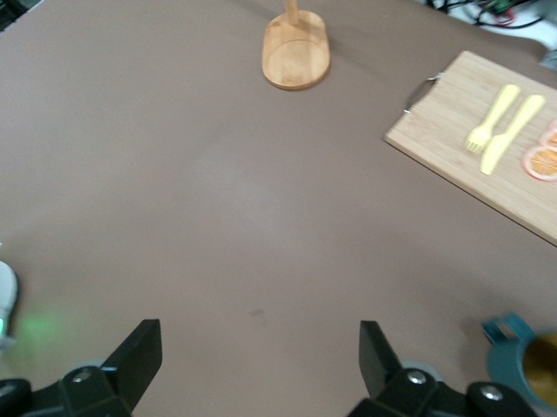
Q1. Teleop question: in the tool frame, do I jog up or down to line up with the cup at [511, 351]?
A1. down

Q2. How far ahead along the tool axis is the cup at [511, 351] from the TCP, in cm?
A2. roughly 21.5 cm

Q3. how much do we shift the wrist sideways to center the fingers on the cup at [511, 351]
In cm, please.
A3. 27.7 cm right

